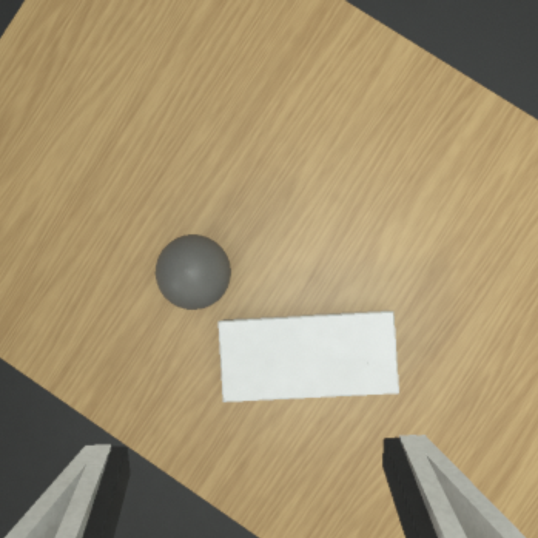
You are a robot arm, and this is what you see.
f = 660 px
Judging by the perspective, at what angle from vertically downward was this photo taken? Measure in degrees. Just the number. 4
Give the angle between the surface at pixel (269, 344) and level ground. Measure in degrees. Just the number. 0
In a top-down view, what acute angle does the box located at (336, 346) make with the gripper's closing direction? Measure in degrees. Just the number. 2
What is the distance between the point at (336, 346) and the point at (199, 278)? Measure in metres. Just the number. 0.078
